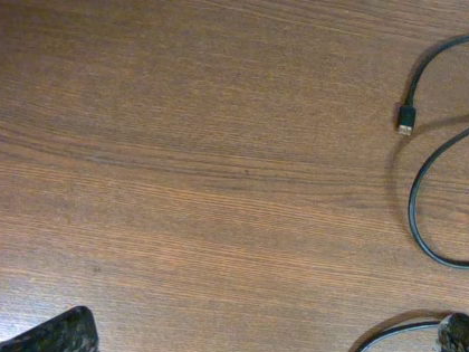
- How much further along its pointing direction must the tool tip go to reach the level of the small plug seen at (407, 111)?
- 28 cm
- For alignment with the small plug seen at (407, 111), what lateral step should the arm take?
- right: 12 cm
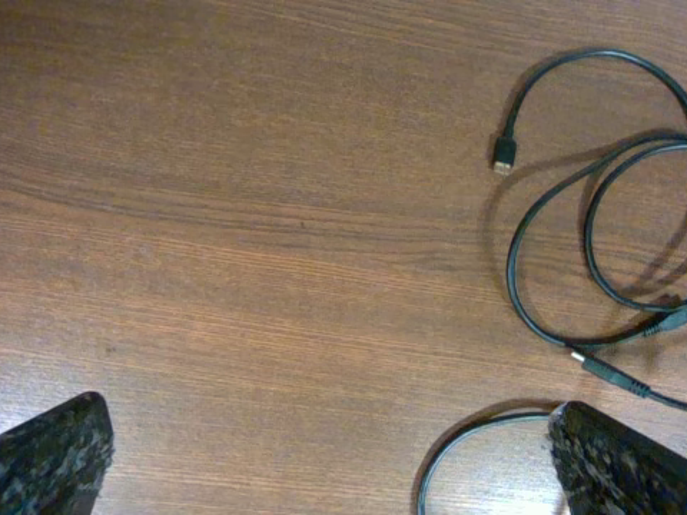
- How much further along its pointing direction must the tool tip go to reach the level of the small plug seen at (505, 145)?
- 28 cm
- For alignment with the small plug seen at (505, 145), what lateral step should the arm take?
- right: 12 cm
